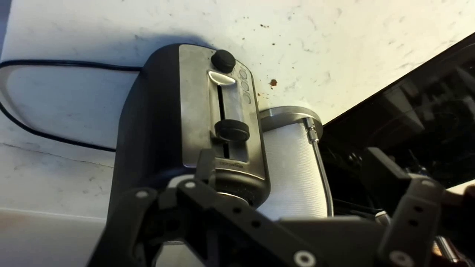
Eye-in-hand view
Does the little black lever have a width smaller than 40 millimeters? yes
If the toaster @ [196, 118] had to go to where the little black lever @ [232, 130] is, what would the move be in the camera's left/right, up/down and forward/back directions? right 35 millimeters, down 12 millimeters, back 8 millimeters
